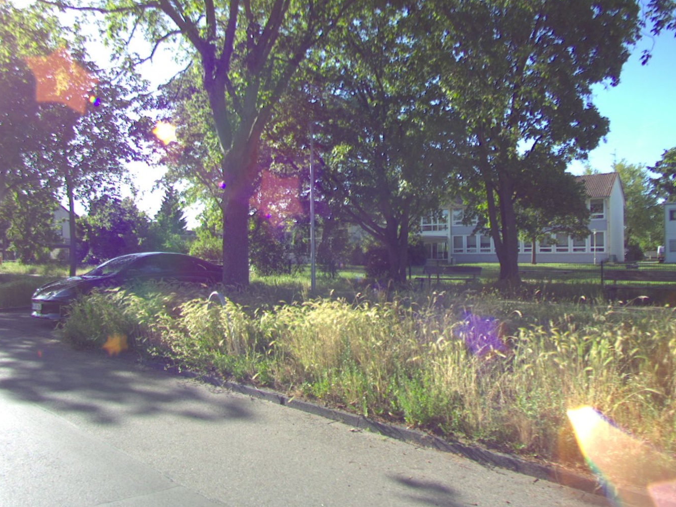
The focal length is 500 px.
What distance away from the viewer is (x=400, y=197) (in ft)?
57.9

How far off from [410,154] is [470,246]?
59.6 meters

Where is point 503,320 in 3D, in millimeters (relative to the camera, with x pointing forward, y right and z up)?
(5291, 1699, -670)

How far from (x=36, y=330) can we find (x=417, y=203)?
12.9 meters

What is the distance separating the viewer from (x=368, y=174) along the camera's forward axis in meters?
20.4

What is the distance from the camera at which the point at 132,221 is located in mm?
32961

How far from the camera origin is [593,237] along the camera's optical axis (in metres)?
58.0

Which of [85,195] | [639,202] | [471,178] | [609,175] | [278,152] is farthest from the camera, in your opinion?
[639,202]

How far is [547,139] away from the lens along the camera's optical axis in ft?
62.0

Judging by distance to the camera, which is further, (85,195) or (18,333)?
(85,195)

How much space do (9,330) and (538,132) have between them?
626 inches

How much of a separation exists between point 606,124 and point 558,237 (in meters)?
48.4

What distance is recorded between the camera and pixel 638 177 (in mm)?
75247

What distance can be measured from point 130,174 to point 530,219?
1825cm

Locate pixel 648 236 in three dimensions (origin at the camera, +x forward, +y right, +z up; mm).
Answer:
(75299, 44852, 2493)

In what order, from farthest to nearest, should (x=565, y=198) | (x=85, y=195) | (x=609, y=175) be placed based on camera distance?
(x=609, y=175) > (x=85, y=195) > (x=565, y=198)

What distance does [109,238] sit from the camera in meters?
31.6

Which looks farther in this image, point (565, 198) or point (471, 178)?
point (471, 178)

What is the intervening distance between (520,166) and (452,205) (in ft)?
22.4

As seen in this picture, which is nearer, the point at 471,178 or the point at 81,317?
the point at 81,317

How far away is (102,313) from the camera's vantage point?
26.1ft

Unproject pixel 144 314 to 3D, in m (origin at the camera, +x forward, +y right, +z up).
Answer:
(7.08, -2.76, -0.85)

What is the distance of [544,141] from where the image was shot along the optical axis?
1898 centimetres
